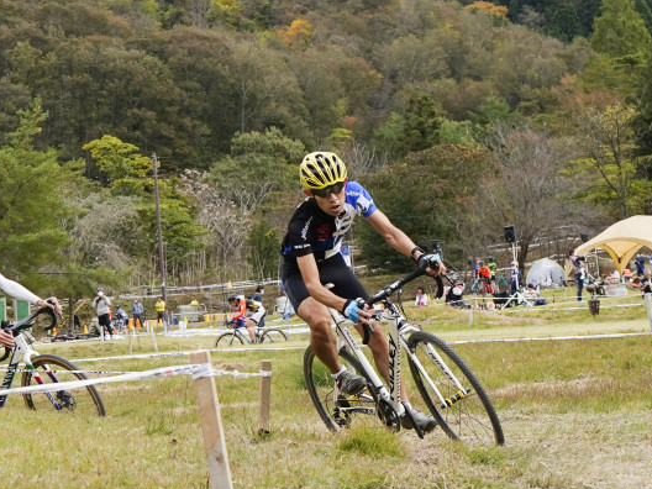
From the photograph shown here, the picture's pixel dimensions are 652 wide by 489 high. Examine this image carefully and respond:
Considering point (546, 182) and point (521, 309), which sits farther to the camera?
point (546, 182)

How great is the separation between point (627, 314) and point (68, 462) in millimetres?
22871

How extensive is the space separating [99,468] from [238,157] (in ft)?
224

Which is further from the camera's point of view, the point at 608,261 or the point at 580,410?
the point at 608,261

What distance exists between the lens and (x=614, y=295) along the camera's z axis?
3781 centimetres

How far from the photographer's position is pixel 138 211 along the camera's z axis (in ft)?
209

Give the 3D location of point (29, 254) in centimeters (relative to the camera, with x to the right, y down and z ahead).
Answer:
(-1277, 43, 4497)

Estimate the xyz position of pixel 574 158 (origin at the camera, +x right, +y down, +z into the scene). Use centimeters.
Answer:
(1615, -557, 6652)

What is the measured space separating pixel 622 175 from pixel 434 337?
5973 centimetres

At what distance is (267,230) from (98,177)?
1877cm

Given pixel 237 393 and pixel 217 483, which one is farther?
pixel 237 393

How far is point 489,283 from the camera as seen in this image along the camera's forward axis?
43.9m

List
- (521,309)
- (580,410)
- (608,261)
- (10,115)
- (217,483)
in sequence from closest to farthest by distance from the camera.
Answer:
1. (217,483)
2. (580,410)
3. (521,309)
4. (608,261)
5. (10,115)

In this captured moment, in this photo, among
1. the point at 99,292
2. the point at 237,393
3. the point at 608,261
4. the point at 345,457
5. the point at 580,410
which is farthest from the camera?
the point at 608,261

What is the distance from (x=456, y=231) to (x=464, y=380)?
179ft

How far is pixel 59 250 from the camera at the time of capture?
158 ft

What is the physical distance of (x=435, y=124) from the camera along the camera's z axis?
243ft

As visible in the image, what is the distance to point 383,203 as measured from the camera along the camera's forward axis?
2498 inches

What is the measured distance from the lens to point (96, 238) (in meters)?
59.3

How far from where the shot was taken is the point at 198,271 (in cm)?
6271

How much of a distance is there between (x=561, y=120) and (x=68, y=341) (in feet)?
168

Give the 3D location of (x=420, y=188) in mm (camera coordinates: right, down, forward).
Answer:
(5727, -3411, 62400)

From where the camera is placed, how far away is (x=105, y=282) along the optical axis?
48080 millimetres
